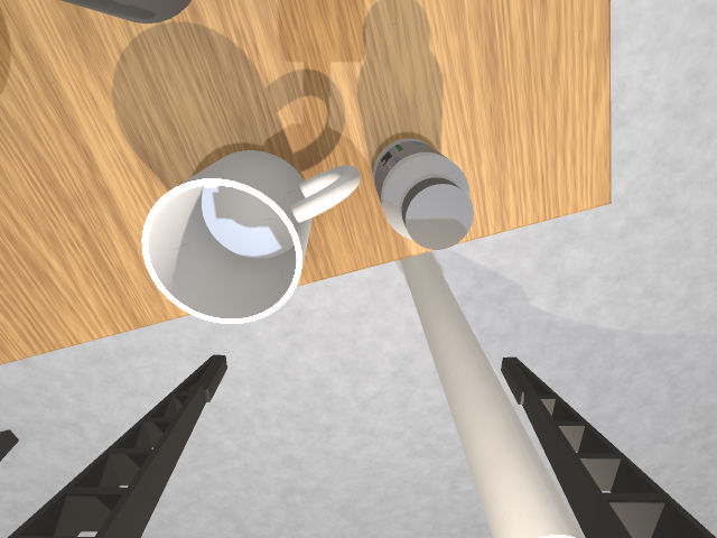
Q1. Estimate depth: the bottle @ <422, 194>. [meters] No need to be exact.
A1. 0.17 m.

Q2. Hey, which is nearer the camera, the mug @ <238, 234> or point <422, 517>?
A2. The mug @ <238, 234>.

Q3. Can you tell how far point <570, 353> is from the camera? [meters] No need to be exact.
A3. 1.45 m.

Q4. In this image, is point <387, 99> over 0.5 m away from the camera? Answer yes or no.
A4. No.

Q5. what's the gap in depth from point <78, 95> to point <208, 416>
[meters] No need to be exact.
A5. 1.27 m.

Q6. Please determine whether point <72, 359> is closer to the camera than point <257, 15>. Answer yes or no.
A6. No.

